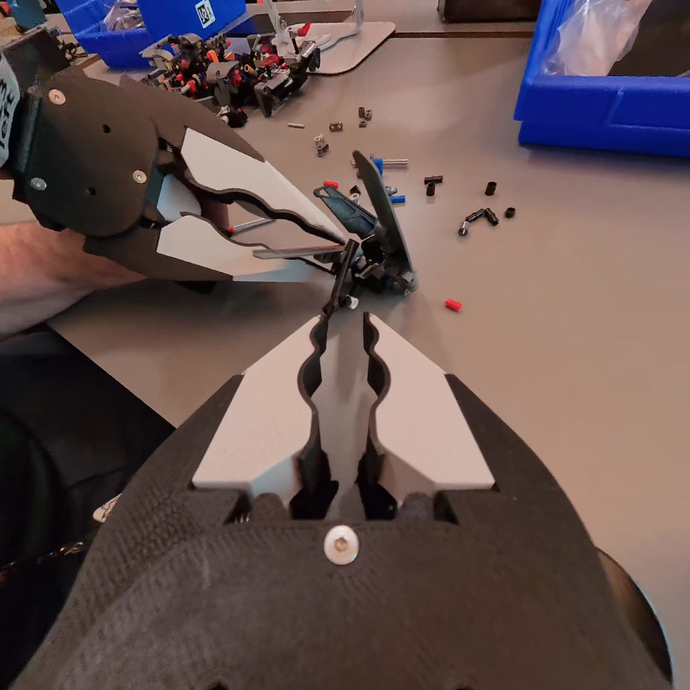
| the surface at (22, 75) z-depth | 56.5 cm |
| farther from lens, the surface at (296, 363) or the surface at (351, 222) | the surface at (351, 222) |
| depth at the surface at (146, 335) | 22.9 cm |
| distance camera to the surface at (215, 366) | 20.4 cm |
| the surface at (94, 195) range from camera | 14.7 cm |
